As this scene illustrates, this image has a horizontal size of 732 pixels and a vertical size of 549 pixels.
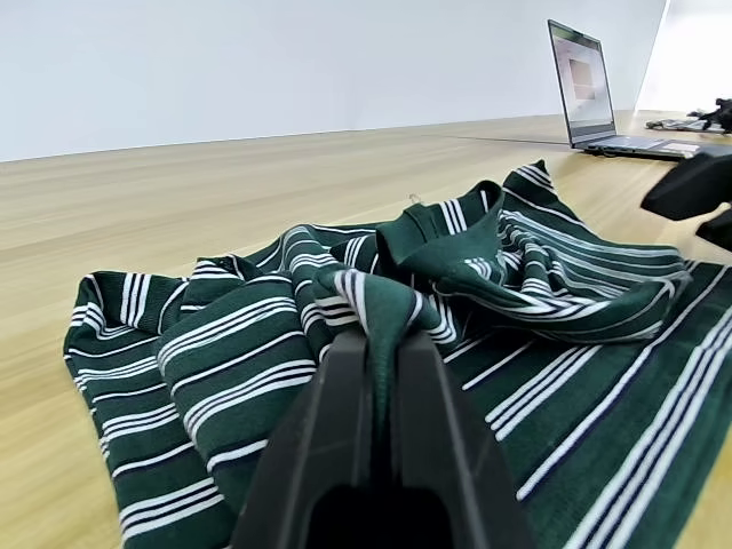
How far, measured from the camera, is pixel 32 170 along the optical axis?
1.484 feet

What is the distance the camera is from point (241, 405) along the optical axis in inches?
3.90

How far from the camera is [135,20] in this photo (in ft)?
1.713

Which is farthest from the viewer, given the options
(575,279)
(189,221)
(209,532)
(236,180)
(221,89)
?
(221,89)

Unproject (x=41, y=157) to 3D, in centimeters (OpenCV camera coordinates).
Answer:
(-50.5, -21.4, 52.3)

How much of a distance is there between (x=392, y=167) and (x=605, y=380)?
1.460 ft

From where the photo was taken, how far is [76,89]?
0.512 metres

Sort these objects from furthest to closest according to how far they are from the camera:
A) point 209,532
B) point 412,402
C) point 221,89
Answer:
point 221,89 > point 209,532 > point 412,402

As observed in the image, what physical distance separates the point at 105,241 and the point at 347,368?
11.69 inches

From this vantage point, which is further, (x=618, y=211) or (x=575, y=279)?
(x=618, y=211)

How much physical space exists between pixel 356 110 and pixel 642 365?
86.2 centimetres

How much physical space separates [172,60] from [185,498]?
0.707 metres

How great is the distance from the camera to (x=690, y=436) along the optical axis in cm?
12.1

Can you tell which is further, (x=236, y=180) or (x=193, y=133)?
(x=193, y=133)

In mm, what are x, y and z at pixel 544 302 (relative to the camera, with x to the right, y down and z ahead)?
(76, 2, 153)

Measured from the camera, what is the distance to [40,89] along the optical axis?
19.21 inches

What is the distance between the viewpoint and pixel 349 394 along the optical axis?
0.066 meters

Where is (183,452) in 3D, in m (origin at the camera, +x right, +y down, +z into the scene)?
(-0.063, 0.052, 0.116)

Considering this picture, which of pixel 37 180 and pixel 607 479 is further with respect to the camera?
pixel 37 180

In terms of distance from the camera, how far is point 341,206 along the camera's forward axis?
0.364m

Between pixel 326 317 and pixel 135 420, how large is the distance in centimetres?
8.4

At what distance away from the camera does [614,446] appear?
117 mm

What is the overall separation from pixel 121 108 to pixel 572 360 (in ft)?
2.359
